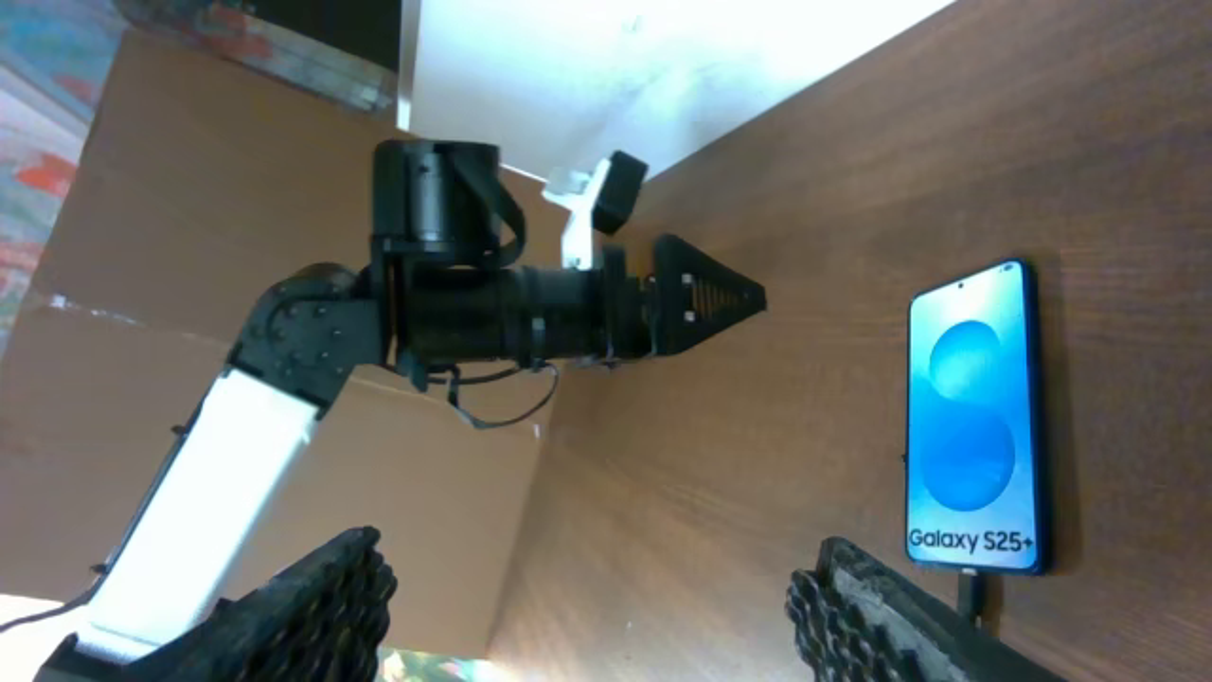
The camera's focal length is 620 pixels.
What does the phone at column 974, row 457 measure lengthwise?
around 6.1 inches
Need depth of the phone at column 974, row 457 from the camera.
around 12.2 inches
